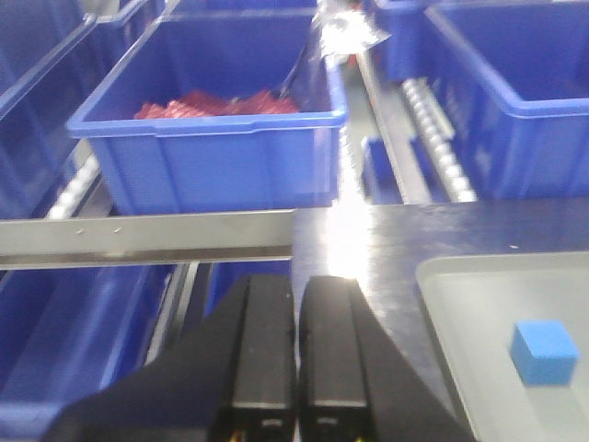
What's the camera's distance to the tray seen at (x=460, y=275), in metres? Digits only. 0.488
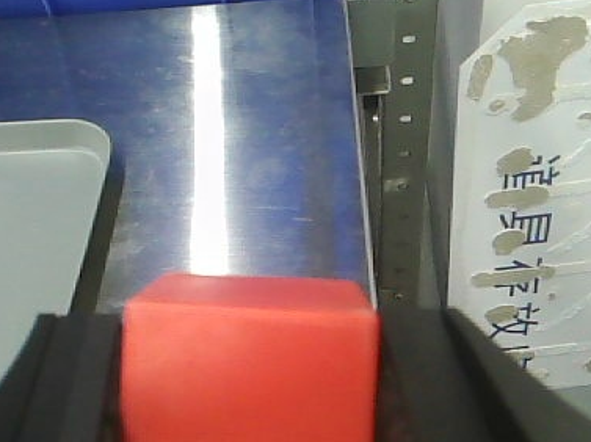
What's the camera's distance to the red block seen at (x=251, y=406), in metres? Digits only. 0.102
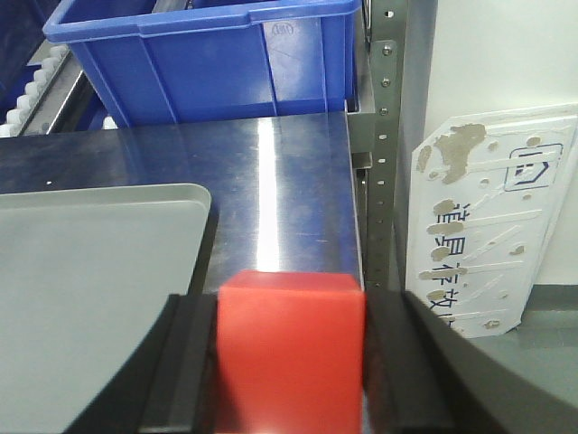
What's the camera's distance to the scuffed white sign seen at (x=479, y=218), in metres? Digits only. 0.946
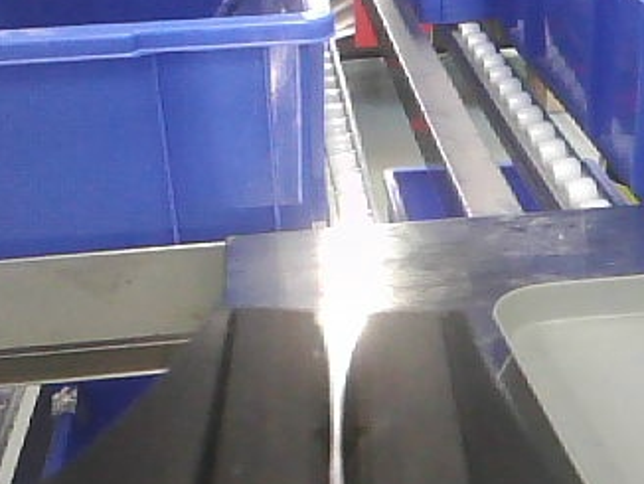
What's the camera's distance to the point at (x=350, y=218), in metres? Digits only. 0.681
